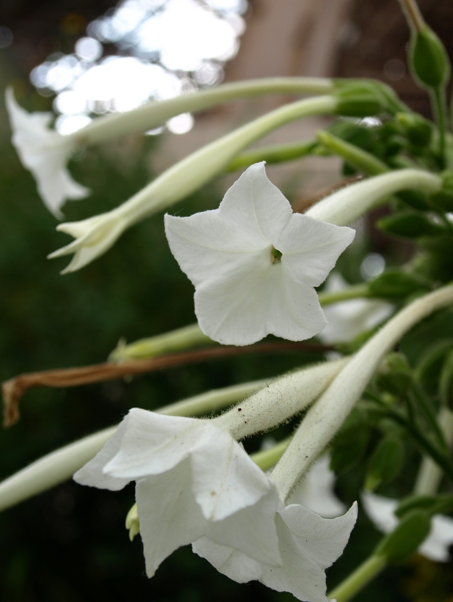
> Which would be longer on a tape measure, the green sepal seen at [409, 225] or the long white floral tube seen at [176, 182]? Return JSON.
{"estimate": "long white floral tube"}
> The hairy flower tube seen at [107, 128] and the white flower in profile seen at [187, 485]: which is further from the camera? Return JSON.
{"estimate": "hairy flower tube"}
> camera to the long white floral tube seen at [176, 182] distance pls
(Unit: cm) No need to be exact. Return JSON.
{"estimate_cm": 22}
